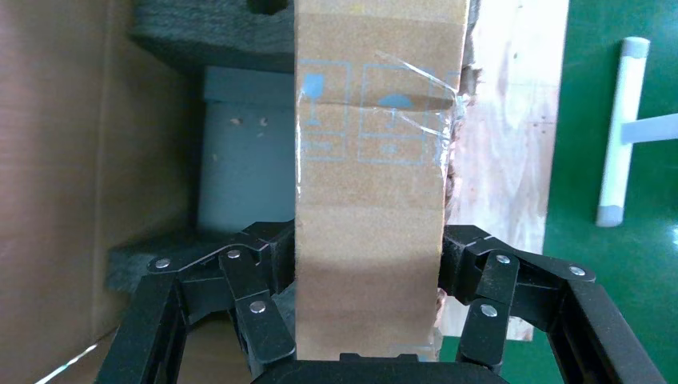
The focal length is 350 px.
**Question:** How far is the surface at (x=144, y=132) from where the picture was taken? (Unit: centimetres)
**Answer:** 39.6cm

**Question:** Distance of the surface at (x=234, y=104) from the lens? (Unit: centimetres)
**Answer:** 44.5cm

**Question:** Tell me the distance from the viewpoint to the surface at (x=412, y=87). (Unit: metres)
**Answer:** 0.111m

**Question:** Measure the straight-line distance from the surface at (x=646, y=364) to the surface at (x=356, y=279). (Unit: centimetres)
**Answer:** 7.7cm

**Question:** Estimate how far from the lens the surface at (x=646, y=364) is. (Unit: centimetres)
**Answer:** 7.4cm

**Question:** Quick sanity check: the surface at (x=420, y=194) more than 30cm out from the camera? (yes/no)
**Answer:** No

